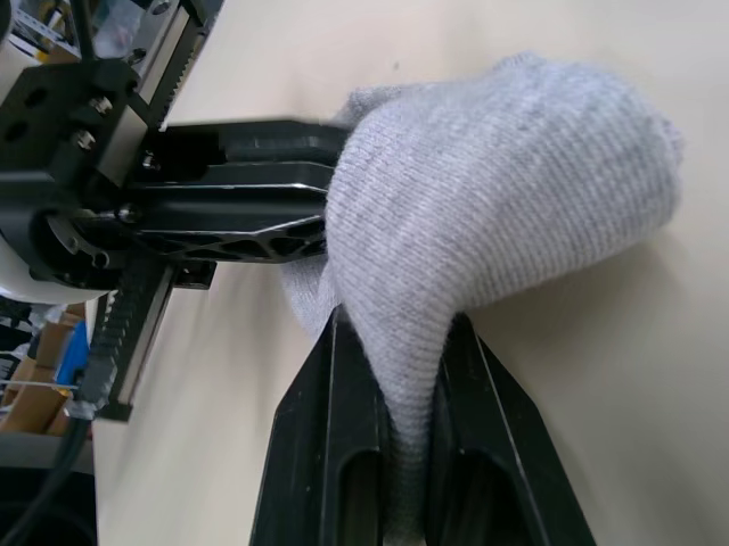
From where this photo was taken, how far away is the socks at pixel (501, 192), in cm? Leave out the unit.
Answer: 5.8
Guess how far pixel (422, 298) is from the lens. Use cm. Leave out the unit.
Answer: 6.0
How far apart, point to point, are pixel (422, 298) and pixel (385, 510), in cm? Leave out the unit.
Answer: 3.1
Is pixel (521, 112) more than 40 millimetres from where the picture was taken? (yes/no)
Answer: Yes
